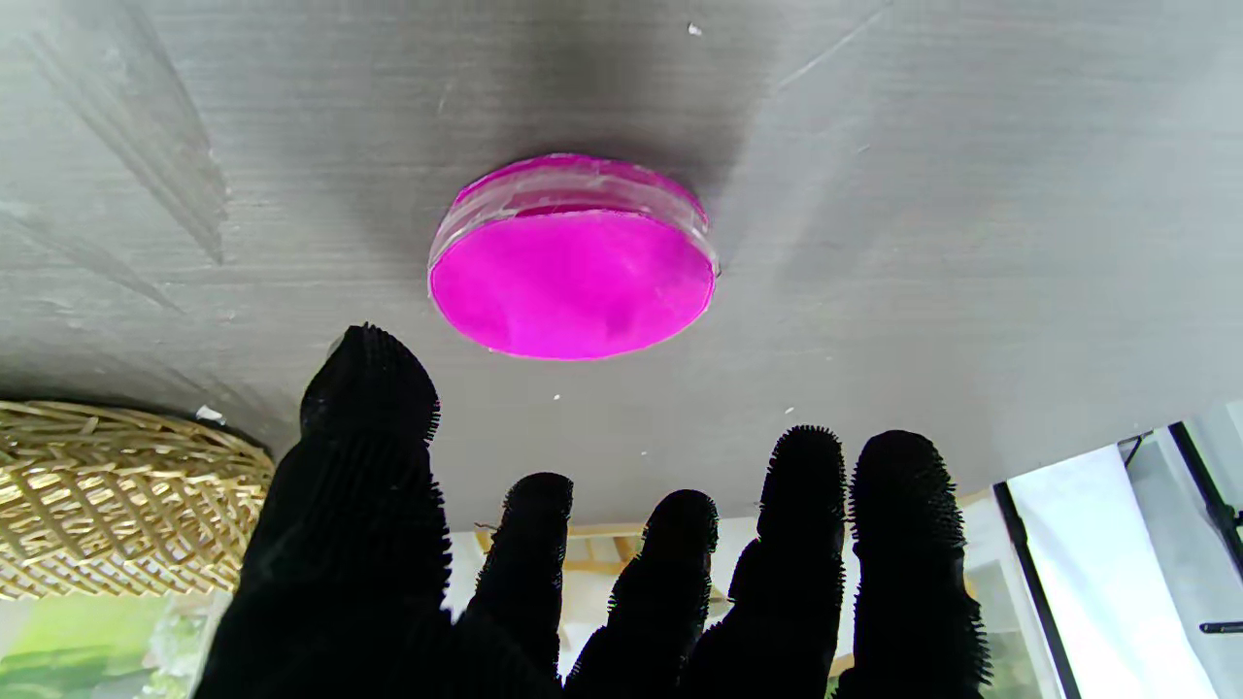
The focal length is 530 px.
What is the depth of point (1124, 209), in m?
0.177
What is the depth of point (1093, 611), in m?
0.865
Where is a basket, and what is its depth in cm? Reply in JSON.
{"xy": [131, 483], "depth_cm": 24.7}
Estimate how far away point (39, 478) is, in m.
0.225
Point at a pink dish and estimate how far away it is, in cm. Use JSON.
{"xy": [571, 265], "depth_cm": 15.6}
